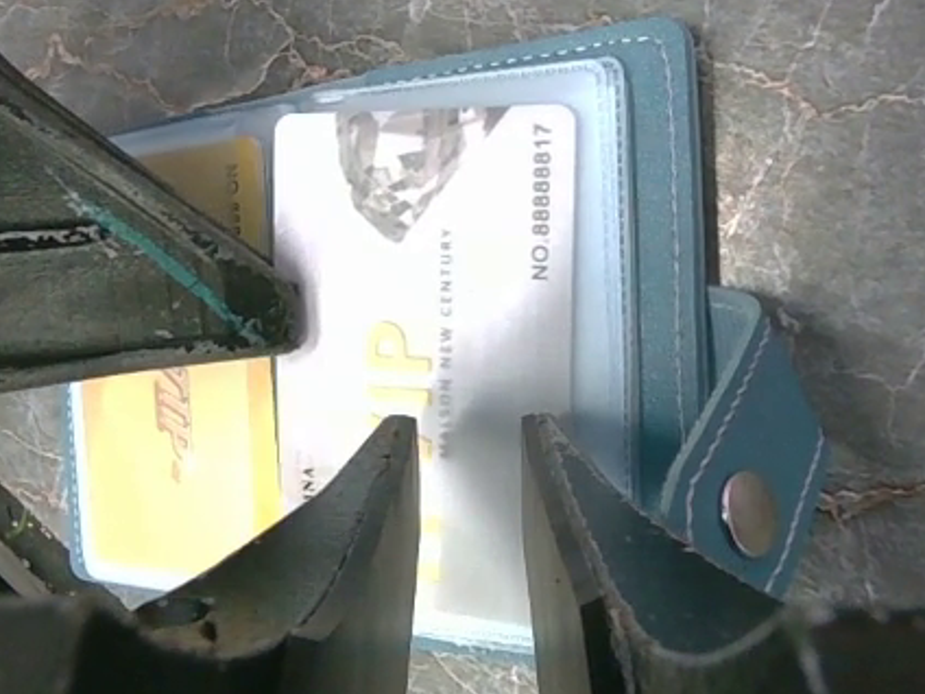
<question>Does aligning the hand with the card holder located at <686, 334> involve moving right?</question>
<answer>yep</answer>
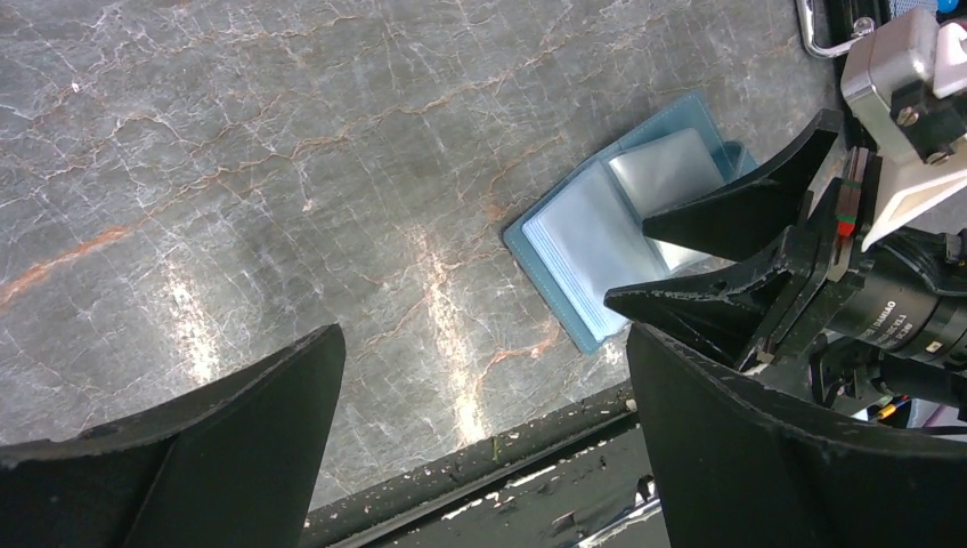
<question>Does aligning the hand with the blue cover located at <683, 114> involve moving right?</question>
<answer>yep</answer>
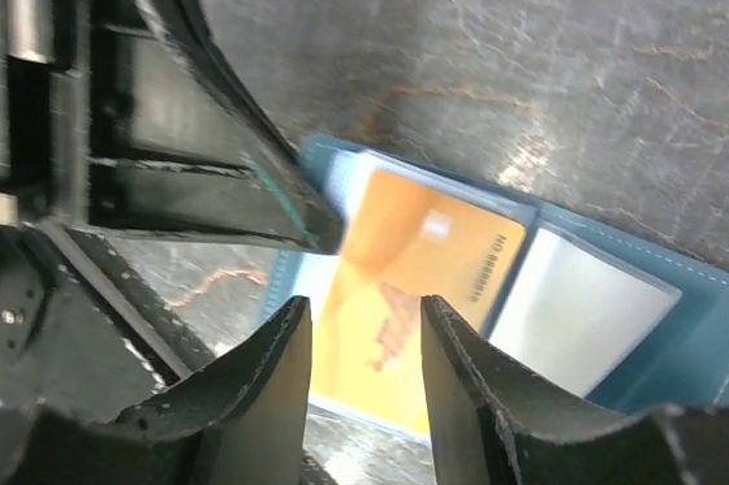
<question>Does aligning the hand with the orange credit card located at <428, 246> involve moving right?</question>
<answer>yep</answer>
